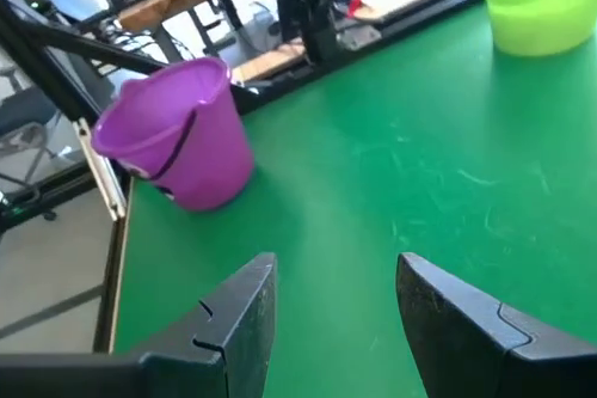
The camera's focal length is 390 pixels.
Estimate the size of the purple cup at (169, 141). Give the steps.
Actual span ≈ 17.5 cm
Edges: (151, 75), (188, 208)
Span in pixels = √((188 − 151)² + (208 − 75)²) = 138 px
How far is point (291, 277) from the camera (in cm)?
36.8
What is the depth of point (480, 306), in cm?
7.3
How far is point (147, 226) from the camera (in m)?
0.506
